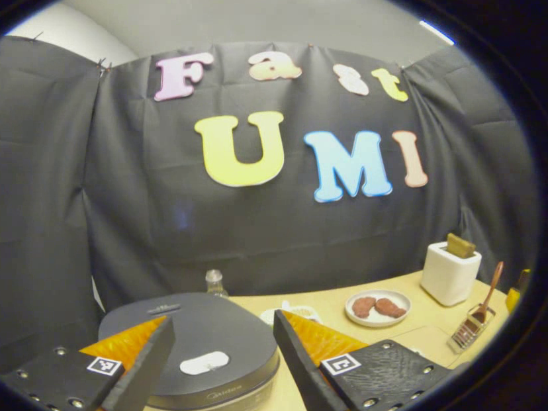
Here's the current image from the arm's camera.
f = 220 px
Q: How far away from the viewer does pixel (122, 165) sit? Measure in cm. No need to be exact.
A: about 68 cm
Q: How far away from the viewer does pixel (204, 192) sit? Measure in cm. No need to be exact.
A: about 76 cm
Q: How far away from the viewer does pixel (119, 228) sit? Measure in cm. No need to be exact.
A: about 67 cm
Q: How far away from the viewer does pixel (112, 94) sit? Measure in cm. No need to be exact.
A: about 70 cm
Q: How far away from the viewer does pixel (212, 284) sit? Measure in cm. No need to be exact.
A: about 48 cm
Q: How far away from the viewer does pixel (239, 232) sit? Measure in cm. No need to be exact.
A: about 78 cm
